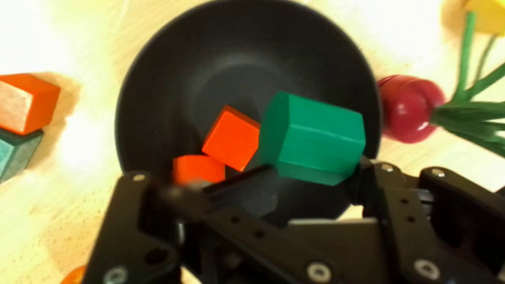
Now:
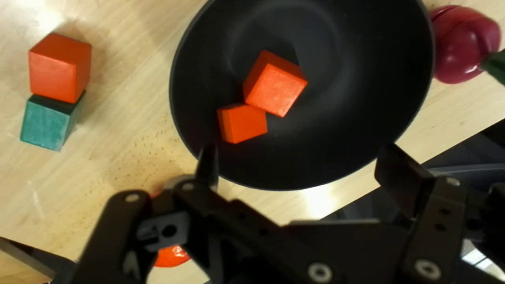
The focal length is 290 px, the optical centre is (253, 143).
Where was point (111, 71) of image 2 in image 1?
[74, 115]
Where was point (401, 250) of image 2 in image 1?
on the gripper
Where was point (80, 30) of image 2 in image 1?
[53, 73]
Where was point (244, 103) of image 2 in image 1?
[202, 153]
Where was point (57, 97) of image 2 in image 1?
[6, 127]
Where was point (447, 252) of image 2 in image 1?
on the gripper
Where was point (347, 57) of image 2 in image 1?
hidden
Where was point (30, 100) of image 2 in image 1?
out of view
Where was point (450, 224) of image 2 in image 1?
on the gripper
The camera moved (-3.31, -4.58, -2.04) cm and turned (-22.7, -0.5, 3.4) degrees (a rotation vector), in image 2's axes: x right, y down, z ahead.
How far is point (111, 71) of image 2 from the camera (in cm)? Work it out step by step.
Same point in image 1: (74, 115)
Lens distortion: small
With the camera's turn undone = (74, 115) rotated by (22.7, 0.5, -3.4) degrees = (51, 1)
Shift in y = 1 - 71 = -70 px
Pixels from centre = 1 - 143 = -142 px
Depth = (focal length * move down - pixels from centre * move ahead) / shift = (290 * (-4.58) - (-142) * (-2.04)) / (-70) = (-1328.2 - 289.68) / (-70) = -1617.88 / (-70) = 23.1 cm
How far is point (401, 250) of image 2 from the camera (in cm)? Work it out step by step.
Same point in image 1: it moves with the camera, so can't triangulate
Depth ~ 7.5 cm
